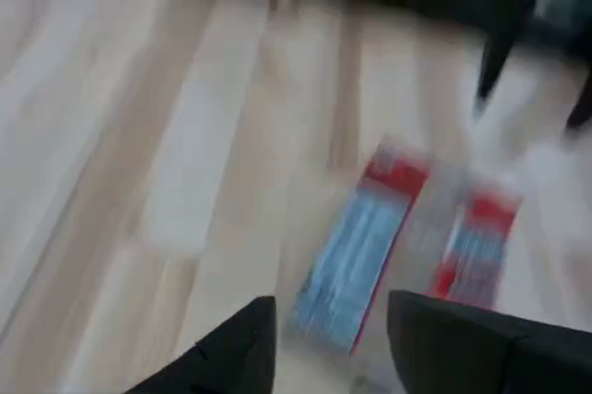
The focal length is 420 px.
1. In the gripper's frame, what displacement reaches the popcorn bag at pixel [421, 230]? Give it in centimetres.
right by 7.1; down by 2.9; forward by 15.3
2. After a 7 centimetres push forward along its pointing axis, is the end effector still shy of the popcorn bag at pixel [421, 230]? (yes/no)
yes
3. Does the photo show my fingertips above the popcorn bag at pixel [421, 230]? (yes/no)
no
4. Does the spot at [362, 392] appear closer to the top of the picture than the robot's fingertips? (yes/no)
no
